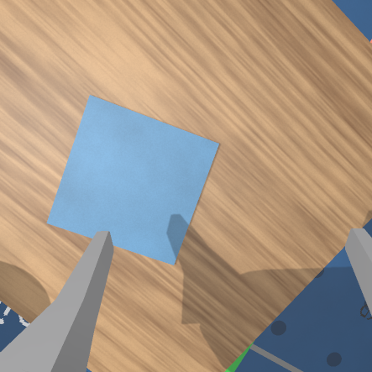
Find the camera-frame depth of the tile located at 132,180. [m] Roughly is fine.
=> 0.20 m
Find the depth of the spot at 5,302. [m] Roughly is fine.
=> 0.21 m
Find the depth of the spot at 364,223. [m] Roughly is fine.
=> 0.21 m
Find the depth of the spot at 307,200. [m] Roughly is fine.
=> 0.21 m
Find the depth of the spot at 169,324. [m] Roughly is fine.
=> 0.22 m
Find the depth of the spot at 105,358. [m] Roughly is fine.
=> 0.22 m
